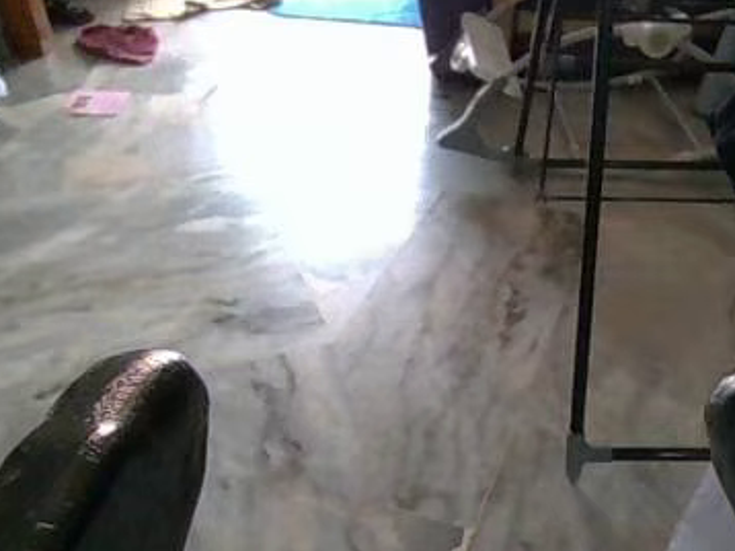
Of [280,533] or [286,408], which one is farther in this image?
[286,408]

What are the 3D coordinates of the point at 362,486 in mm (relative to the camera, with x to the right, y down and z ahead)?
(-6, 263, 1035)

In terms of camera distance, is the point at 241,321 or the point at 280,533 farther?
the point at 241,321

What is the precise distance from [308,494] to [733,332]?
713 millimetres

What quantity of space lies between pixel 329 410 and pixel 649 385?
0.462 m

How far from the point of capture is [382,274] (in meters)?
1.405

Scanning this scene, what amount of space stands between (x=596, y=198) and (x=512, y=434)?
0.340m

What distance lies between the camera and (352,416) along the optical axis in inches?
44.75

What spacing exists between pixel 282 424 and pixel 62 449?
1.074m

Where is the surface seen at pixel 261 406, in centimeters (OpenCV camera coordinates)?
(-14.4, 18.0, 115.7)

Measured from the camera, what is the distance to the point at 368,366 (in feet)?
4.003

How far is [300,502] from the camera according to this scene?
1017 millimetres

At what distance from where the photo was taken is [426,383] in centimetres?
118.7

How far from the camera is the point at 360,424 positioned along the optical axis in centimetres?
112.5

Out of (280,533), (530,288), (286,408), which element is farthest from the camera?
(530,288)

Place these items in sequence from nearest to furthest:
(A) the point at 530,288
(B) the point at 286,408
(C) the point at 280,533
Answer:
(C) the point at 280,533 → (B) the point at 286,408 → (A) the point at 530,288

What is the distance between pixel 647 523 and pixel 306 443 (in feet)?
1.450

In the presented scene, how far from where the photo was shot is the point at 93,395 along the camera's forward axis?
0.274 ft

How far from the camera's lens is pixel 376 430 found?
111.3 centimetres

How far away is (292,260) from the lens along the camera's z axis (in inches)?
56.93

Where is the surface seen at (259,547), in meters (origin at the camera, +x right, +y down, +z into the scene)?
(-0.125, 0.316, 0.963)
